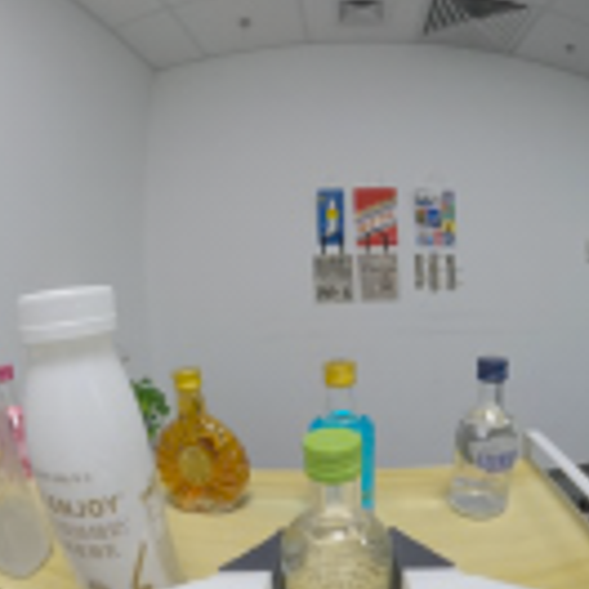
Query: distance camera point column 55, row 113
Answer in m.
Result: 1.21m
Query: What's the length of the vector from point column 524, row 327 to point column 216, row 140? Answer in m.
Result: 1.89m
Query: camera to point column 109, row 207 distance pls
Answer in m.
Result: 1.68m
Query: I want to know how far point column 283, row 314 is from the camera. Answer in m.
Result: 1.93m
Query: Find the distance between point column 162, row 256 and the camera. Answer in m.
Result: 2.01m
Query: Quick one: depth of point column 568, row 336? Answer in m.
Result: 1.74m
